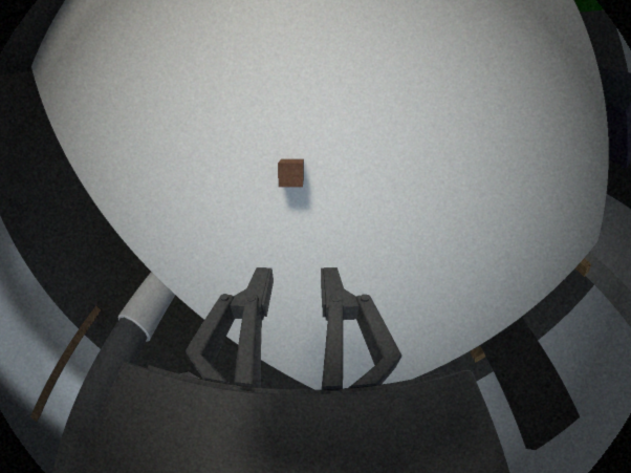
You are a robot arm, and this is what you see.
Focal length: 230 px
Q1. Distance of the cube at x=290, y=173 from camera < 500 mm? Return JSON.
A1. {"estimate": true}

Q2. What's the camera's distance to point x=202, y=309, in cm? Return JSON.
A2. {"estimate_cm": 33.3}

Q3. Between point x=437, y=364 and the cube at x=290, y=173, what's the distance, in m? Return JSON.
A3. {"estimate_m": 0.574}

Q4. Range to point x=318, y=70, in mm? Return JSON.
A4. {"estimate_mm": 175}

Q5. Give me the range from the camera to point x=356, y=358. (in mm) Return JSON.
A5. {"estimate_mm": 407}

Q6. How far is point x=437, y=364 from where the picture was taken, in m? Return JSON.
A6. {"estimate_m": 0.459}

